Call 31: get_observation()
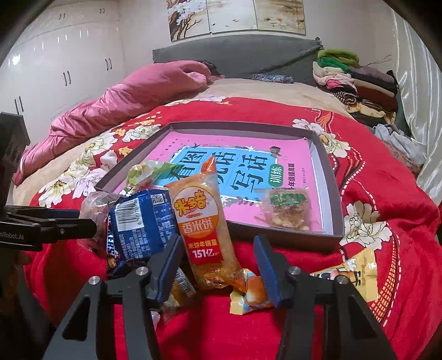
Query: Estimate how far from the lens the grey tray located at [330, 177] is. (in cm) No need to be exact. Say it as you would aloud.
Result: seventeen centimetres
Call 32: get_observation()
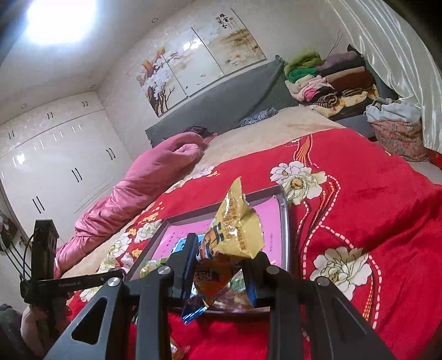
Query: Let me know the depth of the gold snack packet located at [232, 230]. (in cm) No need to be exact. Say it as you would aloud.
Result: seven centimetres
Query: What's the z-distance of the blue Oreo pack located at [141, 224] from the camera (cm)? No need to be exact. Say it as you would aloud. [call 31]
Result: twelve centimetres
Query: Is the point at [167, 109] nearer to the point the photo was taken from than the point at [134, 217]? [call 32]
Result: no
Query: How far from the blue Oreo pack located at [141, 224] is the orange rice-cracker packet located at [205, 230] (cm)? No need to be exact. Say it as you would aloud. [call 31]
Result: five centimetres
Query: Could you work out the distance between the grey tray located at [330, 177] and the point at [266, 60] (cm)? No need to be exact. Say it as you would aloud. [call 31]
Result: one hundred ninety-six centimetres
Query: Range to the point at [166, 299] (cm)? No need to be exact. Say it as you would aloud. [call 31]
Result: seven centimetres
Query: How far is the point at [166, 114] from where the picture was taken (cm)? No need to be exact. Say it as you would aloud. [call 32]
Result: two hundred twenty-nine centimetres
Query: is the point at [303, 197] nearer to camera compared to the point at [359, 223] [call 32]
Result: no
